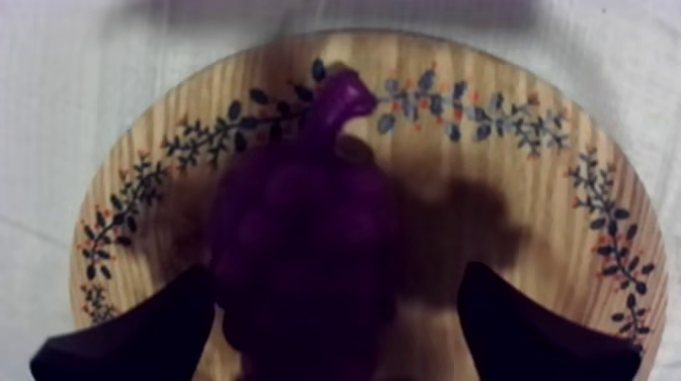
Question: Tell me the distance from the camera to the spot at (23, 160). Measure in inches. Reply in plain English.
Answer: The depth is 6.1 inches.

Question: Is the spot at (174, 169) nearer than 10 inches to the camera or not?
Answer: Yes

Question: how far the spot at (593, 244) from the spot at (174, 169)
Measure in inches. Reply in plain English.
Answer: It's about 6.7 inches.

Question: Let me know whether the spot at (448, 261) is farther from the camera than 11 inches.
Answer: No

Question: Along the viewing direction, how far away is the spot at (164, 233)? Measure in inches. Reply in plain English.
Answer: I'd estimate 5.9 inches.

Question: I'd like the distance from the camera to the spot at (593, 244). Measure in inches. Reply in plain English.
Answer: The depth is 5.4 inches.

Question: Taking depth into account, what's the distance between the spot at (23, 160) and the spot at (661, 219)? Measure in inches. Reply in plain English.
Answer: roughly 12.6 inches

